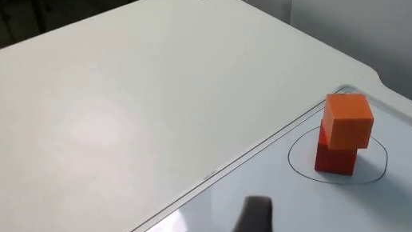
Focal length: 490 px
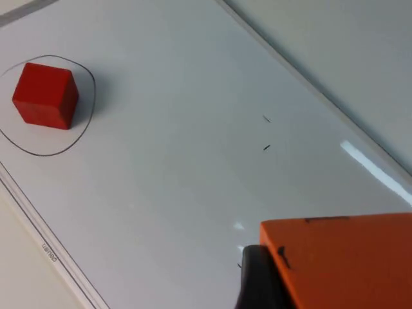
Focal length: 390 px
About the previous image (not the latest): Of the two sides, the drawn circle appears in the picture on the right.
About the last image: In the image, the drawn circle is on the left.
